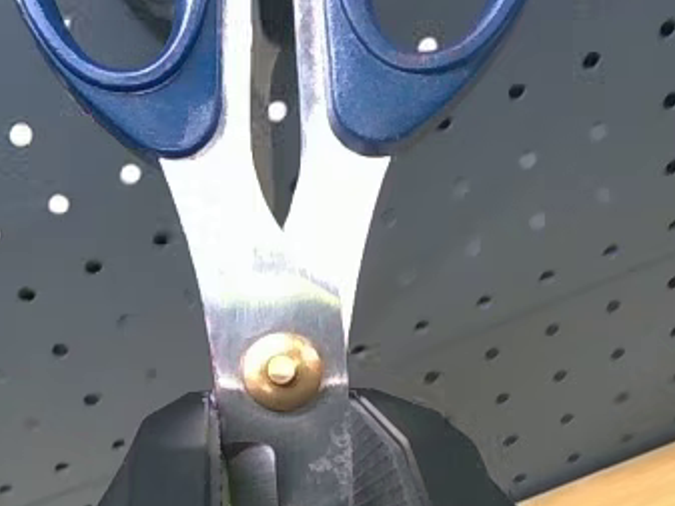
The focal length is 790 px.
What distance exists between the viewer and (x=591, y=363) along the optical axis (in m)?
0.310

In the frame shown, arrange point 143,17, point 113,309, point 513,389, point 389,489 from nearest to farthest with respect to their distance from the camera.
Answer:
point 389,489, point 143,17, point 113,309, point 513,389

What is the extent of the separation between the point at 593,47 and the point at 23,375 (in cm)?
20.4

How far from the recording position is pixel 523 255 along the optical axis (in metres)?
0.279

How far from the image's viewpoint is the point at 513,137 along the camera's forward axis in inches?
10.08

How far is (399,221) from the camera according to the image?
260mm

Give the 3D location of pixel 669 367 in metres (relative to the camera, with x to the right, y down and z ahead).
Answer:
(0.127, 0.045, 0.321)

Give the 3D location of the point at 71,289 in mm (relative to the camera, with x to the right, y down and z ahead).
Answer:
(-83, 11, 241)

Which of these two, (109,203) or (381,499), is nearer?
(381,499)

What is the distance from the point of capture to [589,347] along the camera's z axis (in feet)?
1.004

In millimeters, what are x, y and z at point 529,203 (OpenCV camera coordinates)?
(61, -15, 269)

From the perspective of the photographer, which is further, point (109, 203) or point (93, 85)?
point (109, 203)

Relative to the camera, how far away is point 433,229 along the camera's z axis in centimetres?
26.5

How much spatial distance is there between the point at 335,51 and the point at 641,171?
202 mm

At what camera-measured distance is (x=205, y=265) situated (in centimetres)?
9.6

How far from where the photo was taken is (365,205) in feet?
0.323

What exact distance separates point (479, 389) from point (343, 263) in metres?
0.219

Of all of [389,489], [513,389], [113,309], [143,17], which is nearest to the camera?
[389,489]

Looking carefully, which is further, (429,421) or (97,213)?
(97,213)

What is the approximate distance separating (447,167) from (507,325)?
0.069 metres

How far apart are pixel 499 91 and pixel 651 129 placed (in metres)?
0.055

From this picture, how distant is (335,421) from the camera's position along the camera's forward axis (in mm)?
97

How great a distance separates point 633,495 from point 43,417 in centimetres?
23.3
